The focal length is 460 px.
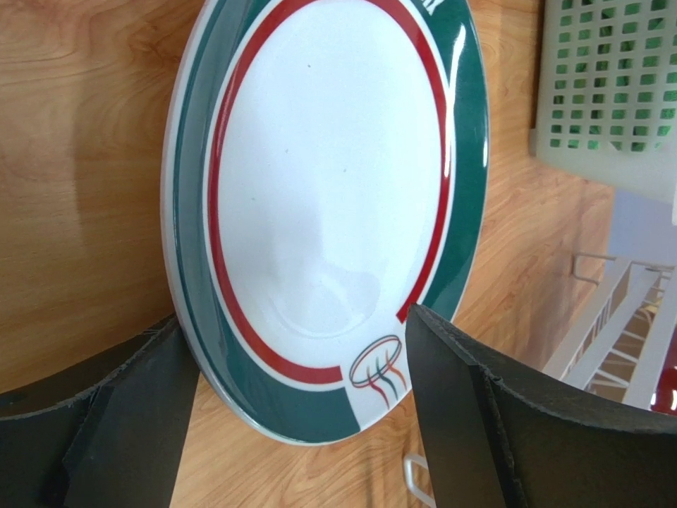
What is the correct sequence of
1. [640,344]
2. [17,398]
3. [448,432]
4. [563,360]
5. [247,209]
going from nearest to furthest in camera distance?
[17,398]
[448,432]
[247,209]
[563,360]
[640,344]

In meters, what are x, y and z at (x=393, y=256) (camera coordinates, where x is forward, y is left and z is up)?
(0.226, -0.026, -0.001)

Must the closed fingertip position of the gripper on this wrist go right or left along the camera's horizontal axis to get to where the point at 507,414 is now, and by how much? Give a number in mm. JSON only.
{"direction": "right", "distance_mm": 39}

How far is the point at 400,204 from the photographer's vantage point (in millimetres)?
221

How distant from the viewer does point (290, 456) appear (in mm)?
203

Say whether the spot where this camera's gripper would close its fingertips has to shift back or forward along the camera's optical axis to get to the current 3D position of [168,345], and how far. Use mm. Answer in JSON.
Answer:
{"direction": "back", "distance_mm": 41}

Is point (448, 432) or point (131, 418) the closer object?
point (131, 418)

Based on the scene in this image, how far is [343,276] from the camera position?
19.9 cm

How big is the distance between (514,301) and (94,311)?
1.211ft

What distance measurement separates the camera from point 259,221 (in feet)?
0.51

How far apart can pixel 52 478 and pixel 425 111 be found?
20.6 cm

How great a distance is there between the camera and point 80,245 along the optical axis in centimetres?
11.7

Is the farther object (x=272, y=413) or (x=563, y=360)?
(x=563, y=360)

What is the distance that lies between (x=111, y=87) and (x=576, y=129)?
32.9 cm

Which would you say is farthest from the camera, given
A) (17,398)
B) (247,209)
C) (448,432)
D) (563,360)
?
(563,360)

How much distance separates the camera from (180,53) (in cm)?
13.1

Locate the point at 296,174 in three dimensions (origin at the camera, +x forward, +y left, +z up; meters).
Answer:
(0.167, 0.016, 0.029)

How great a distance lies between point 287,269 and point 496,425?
0.10 metres

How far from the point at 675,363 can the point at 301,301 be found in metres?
0.37

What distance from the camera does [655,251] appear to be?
2.463 ft

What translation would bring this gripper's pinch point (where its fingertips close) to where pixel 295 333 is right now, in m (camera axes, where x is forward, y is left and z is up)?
(0.031, 0.006, -0.011)

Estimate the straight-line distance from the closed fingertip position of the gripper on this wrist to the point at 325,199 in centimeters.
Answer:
5.3

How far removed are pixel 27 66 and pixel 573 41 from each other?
338 mm

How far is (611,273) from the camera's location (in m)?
0.50

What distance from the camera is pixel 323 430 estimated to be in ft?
0.58

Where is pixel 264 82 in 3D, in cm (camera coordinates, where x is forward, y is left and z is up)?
(14.8, 2.4, 5.6)
